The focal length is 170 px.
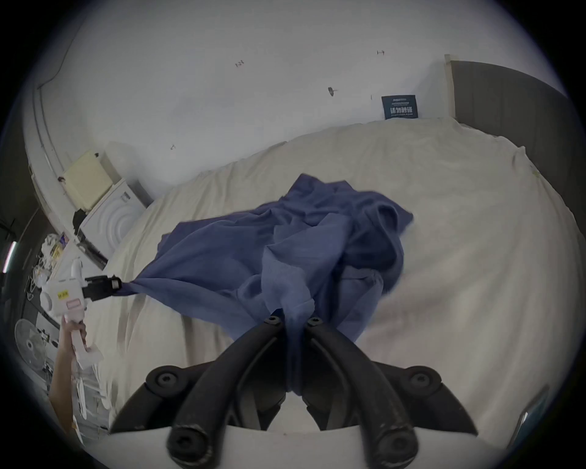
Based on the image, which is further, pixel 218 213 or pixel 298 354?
pixel 218 213

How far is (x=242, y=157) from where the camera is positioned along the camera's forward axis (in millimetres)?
882

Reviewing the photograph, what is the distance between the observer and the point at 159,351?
0.666ft

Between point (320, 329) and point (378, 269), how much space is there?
0.129 metres

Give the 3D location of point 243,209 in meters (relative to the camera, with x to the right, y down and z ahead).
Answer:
(-0.117, -0.060, 0.401)

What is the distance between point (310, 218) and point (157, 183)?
4.739ft

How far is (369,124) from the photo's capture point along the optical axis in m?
0.573

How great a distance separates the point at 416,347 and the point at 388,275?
8.6 cm

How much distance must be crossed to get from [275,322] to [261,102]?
34.81 inches

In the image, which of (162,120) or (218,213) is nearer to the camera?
(218,213)

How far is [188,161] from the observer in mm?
925

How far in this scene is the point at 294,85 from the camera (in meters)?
0.578

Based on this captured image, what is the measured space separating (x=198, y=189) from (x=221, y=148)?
332mm

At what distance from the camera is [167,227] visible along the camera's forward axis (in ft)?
1.746

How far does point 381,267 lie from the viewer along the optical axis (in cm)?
17.9

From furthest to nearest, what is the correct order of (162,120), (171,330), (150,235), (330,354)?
(162,120) → (150,235) → (171,330) → (330,354)

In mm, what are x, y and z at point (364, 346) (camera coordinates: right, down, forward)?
(73, 113, 143)

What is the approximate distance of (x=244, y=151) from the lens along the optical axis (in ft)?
2.810

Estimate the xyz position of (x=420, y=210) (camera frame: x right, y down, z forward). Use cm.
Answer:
(19.7, -3.8, 22.0)

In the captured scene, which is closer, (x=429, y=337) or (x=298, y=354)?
(x=298, y=354)

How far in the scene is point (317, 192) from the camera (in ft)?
0.997

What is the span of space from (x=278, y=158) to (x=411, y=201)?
464 mm

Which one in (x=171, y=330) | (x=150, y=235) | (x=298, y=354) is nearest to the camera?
(x=298, y=354)
